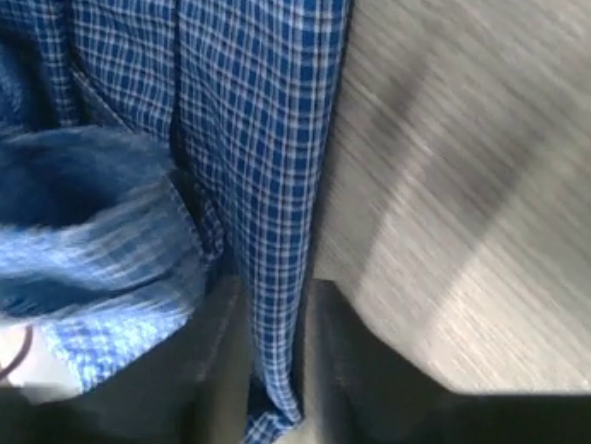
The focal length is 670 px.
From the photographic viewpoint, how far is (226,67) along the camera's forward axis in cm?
19.5

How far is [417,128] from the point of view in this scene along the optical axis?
164 mm

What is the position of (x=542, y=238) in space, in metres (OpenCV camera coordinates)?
(0.053, 0.003, 0.145)

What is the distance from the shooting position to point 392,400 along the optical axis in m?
0.079

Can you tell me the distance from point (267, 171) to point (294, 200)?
12 mm

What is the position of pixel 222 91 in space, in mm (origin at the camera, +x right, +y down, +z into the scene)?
(-22, -39, 199)

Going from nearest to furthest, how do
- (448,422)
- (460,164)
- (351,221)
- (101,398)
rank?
1. (448,422)
2. (101,398)
3. (460,164)
4. (351,221)

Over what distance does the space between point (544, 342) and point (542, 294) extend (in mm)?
12

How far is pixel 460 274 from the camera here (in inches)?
6.63

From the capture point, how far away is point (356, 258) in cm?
20.2

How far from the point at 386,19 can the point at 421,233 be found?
2.15 inches

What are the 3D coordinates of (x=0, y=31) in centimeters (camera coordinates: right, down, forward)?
(-13.2, -8.5, 29.5)

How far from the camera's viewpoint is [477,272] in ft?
0.537

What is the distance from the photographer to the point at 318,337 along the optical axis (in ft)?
0.348

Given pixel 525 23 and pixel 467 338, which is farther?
pixel 467 338

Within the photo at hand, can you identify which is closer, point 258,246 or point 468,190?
point 468,190

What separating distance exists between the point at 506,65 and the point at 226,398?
0.090 m

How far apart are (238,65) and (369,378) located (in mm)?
125

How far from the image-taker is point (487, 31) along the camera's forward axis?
0.453 ft

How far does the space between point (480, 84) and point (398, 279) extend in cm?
6.5

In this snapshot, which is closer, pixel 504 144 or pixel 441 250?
pixel 504 144

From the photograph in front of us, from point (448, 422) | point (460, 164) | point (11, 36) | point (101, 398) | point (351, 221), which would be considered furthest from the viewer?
point (11, 36)

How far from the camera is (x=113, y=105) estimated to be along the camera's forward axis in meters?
0.246
